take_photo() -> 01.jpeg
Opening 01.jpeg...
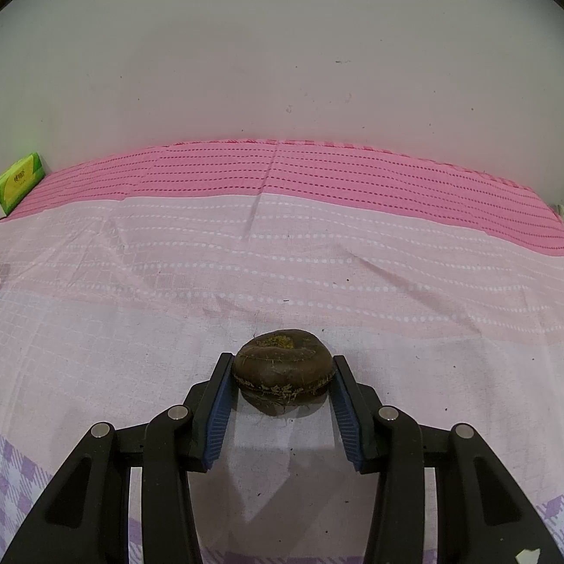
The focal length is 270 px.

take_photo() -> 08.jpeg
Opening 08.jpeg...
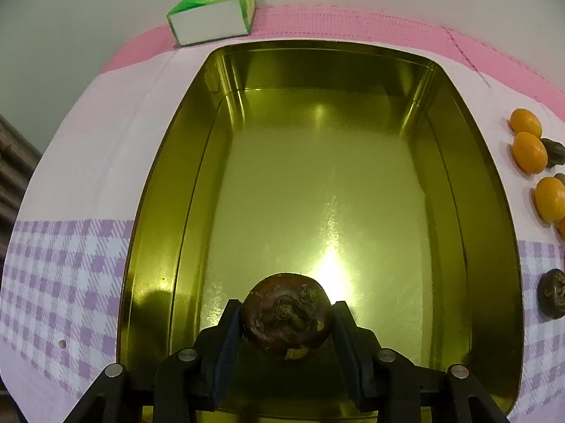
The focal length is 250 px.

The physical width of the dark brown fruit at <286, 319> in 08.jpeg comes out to 39 mm.
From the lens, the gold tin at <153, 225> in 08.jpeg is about 108 mm away.
